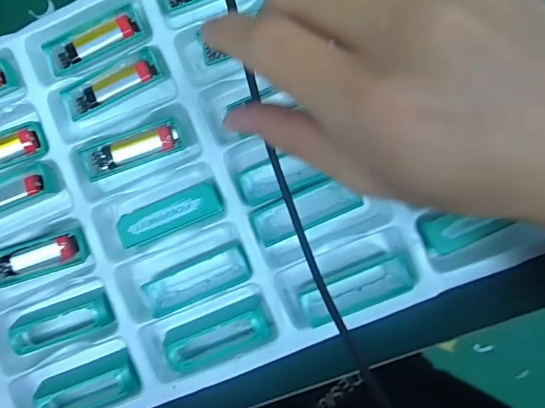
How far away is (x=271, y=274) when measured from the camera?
1.060 ft

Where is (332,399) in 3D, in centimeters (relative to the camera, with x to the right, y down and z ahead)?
(4.8, 16.2, 38.2)

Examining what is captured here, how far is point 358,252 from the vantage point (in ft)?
1.103

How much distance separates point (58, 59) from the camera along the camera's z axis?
30.4 centimetres

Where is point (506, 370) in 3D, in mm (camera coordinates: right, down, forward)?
(588, 412, 1195)

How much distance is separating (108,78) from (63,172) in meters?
0.082

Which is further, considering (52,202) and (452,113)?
(52,202)

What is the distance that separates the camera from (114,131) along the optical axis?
12.36 inches

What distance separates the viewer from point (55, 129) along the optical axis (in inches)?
12.14

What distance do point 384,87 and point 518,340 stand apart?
126.6 cm

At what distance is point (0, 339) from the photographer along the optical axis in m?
0.323

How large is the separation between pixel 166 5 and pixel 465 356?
3.803 feet

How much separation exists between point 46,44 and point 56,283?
0.626 ft

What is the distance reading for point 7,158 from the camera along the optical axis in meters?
0.312

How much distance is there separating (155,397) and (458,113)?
30.2 centimetres

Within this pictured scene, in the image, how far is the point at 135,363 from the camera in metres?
0.321

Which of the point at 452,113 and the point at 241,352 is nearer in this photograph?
the point at 452,113

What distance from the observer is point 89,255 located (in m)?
0.316

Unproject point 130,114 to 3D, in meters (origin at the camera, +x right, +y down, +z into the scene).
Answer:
(-0.113, -0.072, 0.314)

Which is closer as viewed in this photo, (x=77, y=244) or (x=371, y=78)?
(x=371, y=78)

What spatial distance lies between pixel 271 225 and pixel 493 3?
236mm
